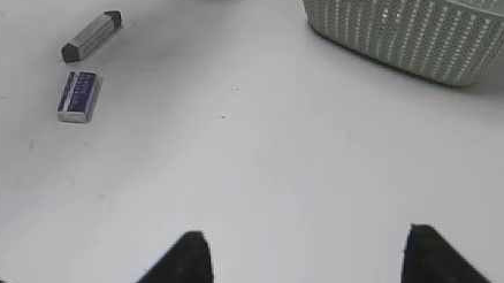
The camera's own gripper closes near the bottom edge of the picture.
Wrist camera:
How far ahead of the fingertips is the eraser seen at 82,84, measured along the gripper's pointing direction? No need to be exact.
Looks like 13 in.
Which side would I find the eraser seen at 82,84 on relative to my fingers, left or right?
The answer is left.
